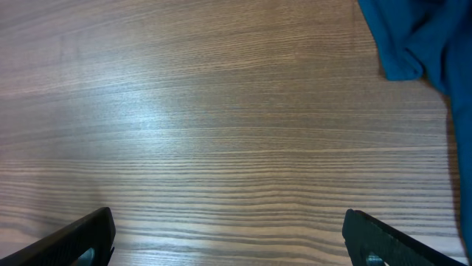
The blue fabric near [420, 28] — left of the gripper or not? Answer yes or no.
No
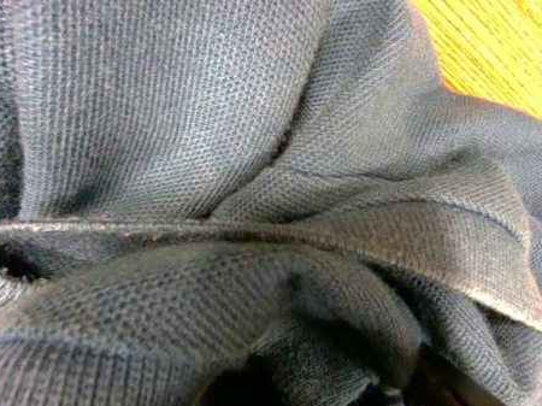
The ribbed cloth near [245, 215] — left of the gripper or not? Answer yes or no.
Yes
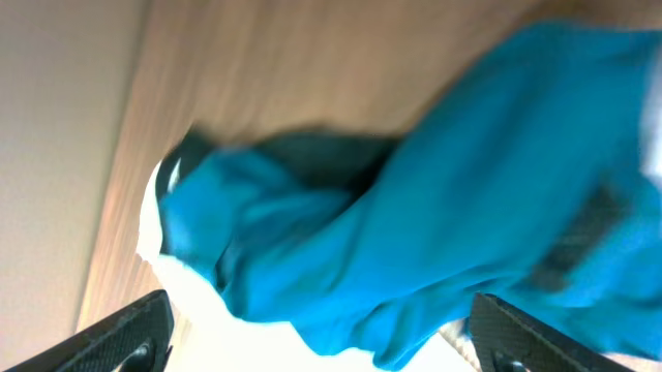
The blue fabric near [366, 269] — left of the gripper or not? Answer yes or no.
No
